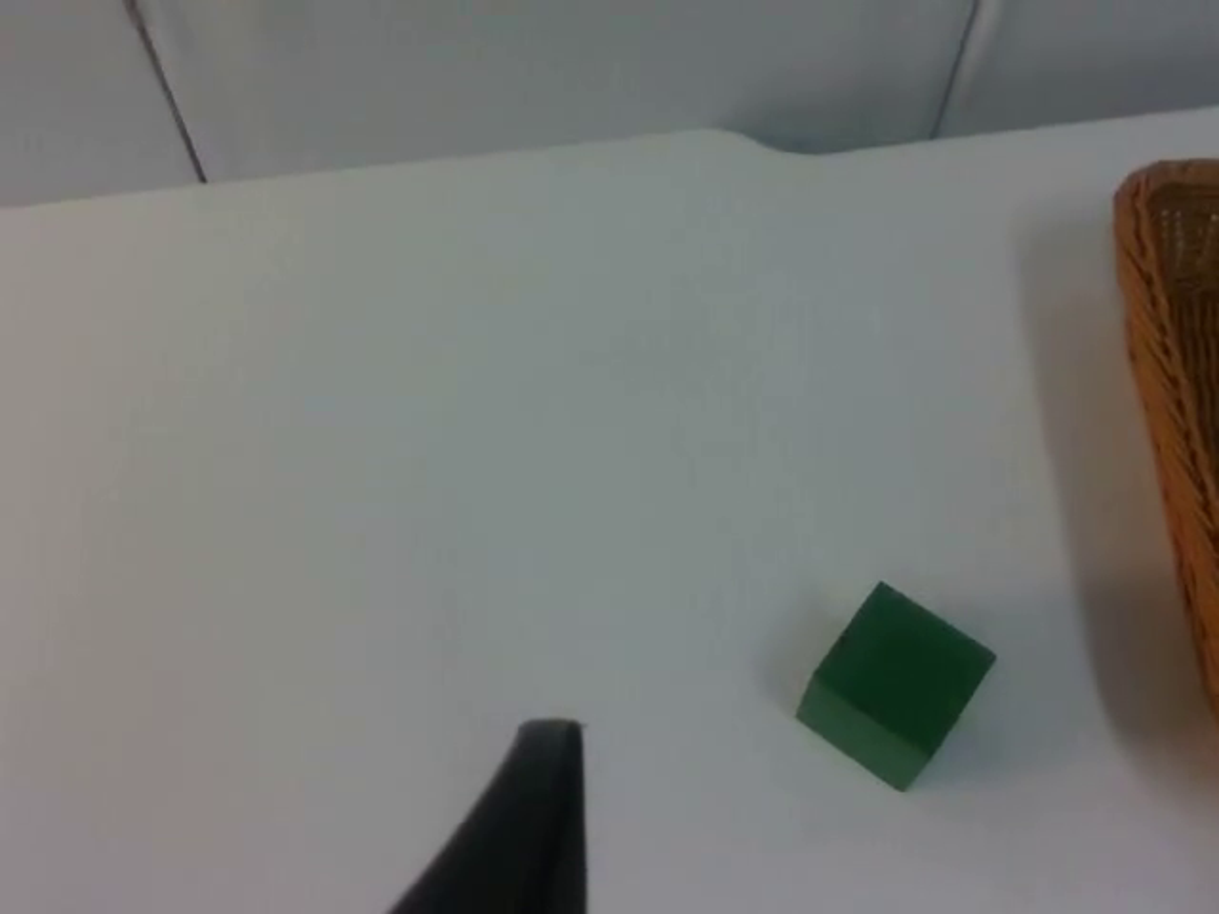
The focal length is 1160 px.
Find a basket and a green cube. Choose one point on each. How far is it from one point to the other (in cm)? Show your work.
Basket: pixel (1166, 208), depth ≈ 53.7 cm
Green cube: pixel (899, 675), depth ≈ 42.6 cm
Gap in the image plane ≈ 24.4 cm
Depth gap = 53.7 − 42.6 = 11.1 cm
Total distance = √(gap in the image plane² + depth gap²) = √(24.4² + 11.1²) = 26.8 cm
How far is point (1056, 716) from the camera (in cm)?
47.1
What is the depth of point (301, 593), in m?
0.496
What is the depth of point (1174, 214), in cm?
53.9
